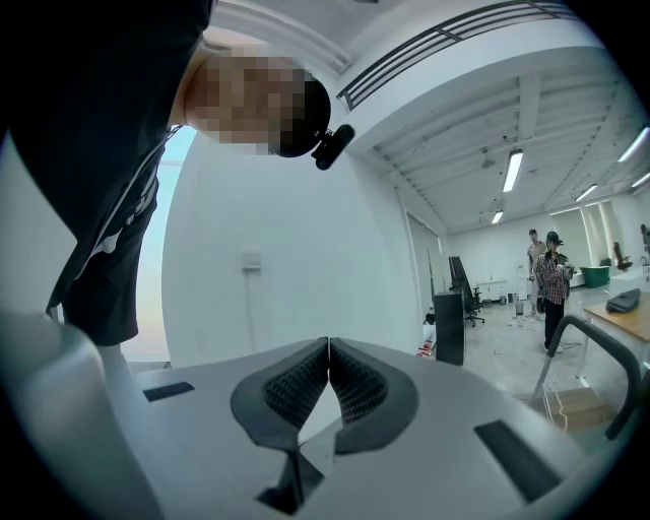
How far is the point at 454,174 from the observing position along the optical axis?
1837 mm

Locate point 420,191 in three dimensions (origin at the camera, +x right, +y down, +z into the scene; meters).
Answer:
(1.673, -1.270, 2.415)

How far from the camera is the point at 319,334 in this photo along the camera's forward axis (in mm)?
780

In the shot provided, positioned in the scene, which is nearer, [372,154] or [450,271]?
[372,154]

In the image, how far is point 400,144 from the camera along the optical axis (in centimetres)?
143.4

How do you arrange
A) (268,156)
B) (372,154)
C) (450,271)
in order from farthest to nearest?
(450,271), (372,154), (268,156)

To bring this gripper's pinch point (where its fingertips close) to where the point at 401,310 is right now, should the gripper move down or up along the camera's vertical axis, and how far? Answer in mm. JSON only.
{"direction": "down", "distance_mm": 463}

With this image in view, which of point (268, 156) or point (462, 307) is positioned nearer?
point (268, 156)

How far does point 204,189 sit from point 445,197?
3697mm

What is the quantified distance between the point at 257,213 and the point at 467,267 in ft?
18.892

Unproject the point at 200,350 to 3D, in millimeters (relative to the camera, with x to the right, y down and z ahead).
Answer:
(-489, 342, 426)

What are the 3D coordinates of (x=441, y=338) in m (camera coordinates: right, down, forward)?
(1.568, 1.095, 1.727)

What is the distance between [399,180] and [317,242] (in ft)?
6.249

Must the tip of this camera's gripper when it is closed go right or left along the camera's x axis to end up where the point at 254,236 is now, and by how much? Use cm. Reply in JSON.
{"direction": "left", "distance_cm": 33.6}

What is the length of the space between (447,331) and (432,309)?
1131 millimetres

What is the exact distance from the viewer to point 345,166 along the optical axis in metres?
1.239

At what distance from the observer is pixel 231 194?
600 mm

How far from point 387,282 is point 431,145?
173.6cm

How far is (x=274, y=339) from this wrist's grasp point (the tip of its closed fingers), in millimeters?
650

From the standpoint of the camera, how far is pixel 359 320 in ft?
3.307

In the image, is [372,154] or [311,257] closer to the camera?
[311,257]

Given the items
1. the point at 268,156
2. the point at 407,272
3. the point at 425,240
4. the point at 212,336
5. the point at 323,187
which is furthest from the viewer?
the point at 425,240

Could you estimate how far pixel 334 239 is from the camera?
985 mm

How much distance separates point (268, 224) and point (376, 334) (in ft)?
3.593

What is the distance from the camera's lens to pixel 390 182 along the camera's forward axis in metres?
1.881

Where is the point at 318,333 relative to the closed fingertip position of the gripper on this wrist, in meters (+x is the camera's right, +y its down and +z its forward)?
(-0.053, 0.340, 0.671)

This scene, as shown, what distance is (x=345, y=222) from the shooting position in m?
1.088
